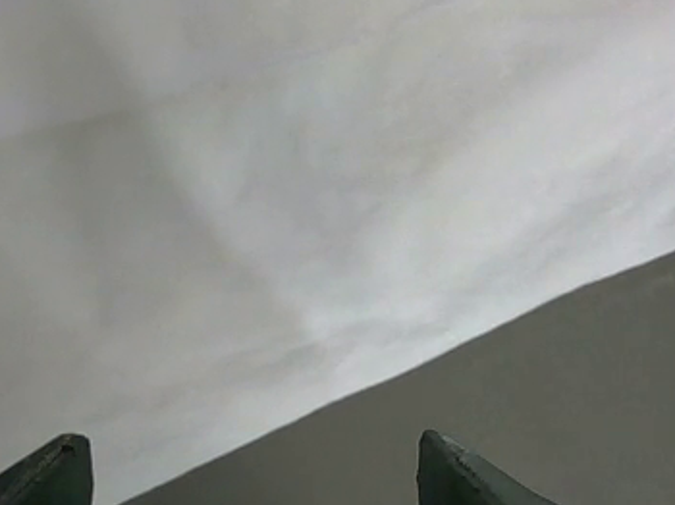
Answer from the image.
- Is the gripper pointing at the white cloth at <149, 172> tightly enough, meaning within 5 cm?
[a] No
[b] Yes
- b
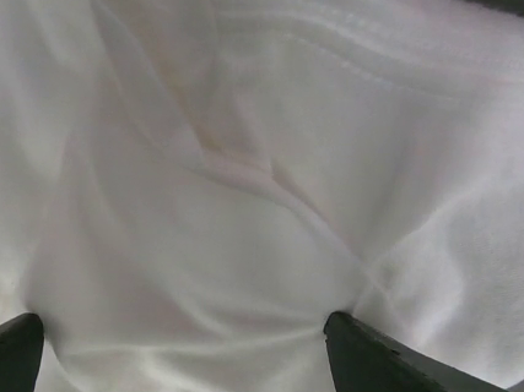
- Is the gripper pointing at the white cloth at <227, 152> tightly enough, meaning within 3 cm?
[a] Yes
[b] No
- b
